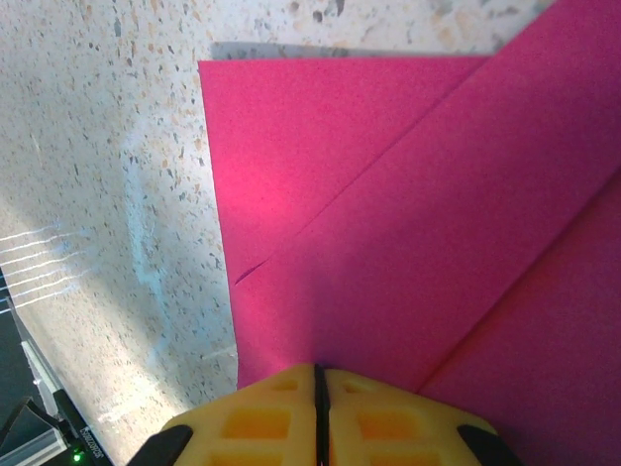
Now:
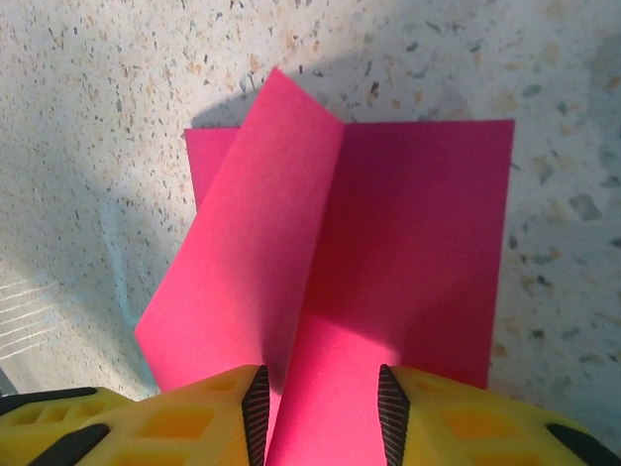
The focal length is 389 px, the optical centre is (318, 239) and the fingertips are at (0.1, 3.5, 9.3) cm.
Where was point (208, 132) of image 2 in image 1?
[231, 66]
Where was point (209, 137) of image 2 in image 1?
[232, 73]
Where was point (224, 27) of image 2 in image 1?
out of view
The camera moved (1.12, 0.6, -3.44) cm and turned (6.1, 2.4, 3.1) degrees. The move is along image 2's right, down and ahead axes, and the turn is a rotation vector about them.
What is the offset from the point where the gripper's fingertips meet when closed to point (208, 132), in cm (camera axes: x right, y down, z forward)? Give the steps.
In image 1: (231, 66)
Lens distortion: small
With the camera's turn undone = (231, 66) rotated by (-6.1, -2.4, -3.1) degrees = (210, 117)
Shift in y = 117 - 132 = -15 px
Pixels from centre = 117 - 239 = -122 px
Depth = (focal length * move down - pixels from centre * move ahead) / shift = (389 * 0.6 - (-122) * (-3.44)) / (-15) = (233.4 - 419.68) / (-15) = -186.28 / (-15) = 12.4 cm
Right of the camera = (x - centre x) * depth / focal length = (208 - 318) * 12.4 / 389 = -3.5 cm
Down from the camera = (y - centre y) * depth / focal length = (132 - 239) * 12.4 / 389 = -3.4 cm
From the fingertips = (right, down, depth) - fingertips = (-3.5, -3.4, 12.4) - (0.1, 3.5, 9.3) = (-3.6, -6.9, 3.1) cm
Between the fingers? no
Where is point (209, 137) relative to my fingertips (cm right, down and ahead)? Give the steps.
In image 1: (232, 73)
Lens distortion: small
With the camera's turn undone = (232, 73) rotated by (-6.1, -2.4, -3.1) degrees = (211, 124)
Shift in y = 124 - 137 = -13 px
Pixels from centre = 124 - 239 = -115 px
Depth = (focal length * move down - pixels from centre * move ahead) / shift = (389 * 0.6 - (-115) * (-3.44)) / (-13) = (233.4 - 395.6) / (-13) = -162.2 / (-13) = 12.5 cm
Right of the camera = (x - centre x) * depth / focal length = (209 - 318) * 12.5 / 389 = -3.5 cm
Down from the camera = (y - centre y) * depth / focal length = (137 - 239) * 12.5 / 389 = -3.3 cm
From the fingertips = (right, down, depth) - fingertips = (-3.5, -3.3, 12.5) - (0.1, 3.5, 9.3) = (-3.6, -6.8, 3.2) cm
Between the fingers? no
